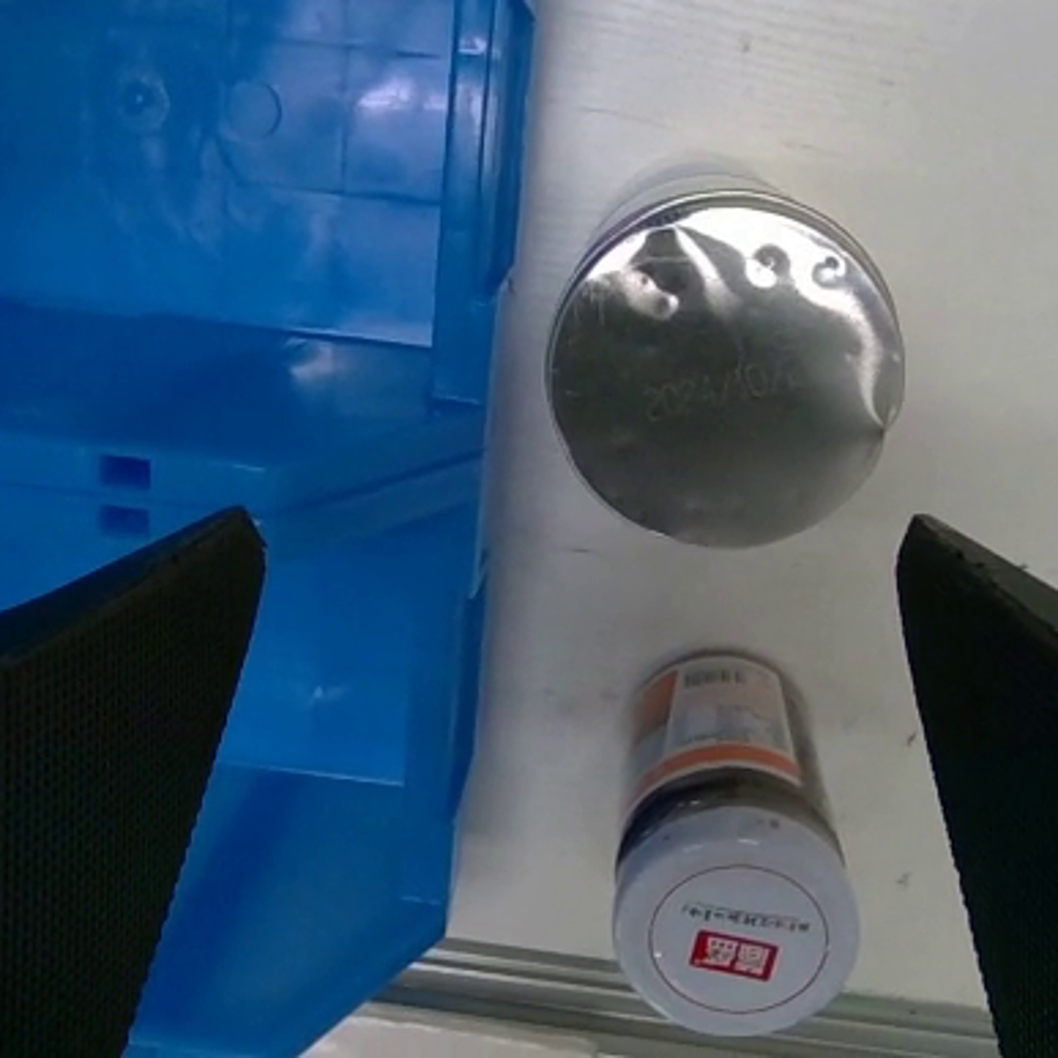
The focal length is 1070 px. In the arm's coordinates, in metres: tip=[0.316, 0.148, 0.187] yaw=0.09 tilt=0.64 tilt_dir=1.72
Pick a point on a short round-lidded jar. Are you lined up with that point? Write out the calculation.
Short round-lidded jar: pixel (725, 359)
Going straight down, the gripper lands at: (590, 479)
Offset right in the picture ≈ 0.022 m
Offset up in the picture ≈ 0.020 m
Picture right, in the arm's axes = (cos(yaw), sin(yaw)) = (cos(0.09), sin(0.09)) = (0.996, 0.090)
Picture up, in the arm's axes = (-sin(yaw), cos(yaw)) = (-0.090, 0.996)
Move = offset right × picture right + offset up × picture up = 0.022 × (0.996, 0.090) + 0.020 × (-0.090, 0.996) = (0.020, 0.022) m
Goal = tip + move = (0.316, 0.148) + (0.020, 0.022) = (0.336, 0.170) m
Length of the move = √(0.020² + 0.022²) = 0.030 m
Lined up (within 0.02 m)? 0.030 ≥ 0.02, so no
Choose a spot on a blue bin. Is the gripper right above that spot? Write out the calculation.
Blue bin: pixel (138, 75)
Going straight down, the gripper lands at: (590, 479)
Offset right in the picture ≈ -0.139 m
Offset up in the picture ≈ 0.072 m
Picture right, in the arm's axes = (cos(yaw), sin(yaw)) = (cos(0.09), sin(0.09)) = (0.996, 0.090)
Picture up, in the arm's axes = (-sin(yaw), cos(yaw)) = (-0.090, 0.996)
Move = offset right × picture right + offset up × picture up = -0.139 × (0.996, 0.090) + 0.072 × (-0.090, 0.996) = (-0.145, 0.059) m
Goal = tip + move = (0.316, 0.148) + (-0.145, 0.059) = (0.171, 0.207) m
Length of the move = √((-0.145)² + 0.059²) = 0.157 m
Lined up (within 0.02 m)? 0.157 ≥ 0.02, so no
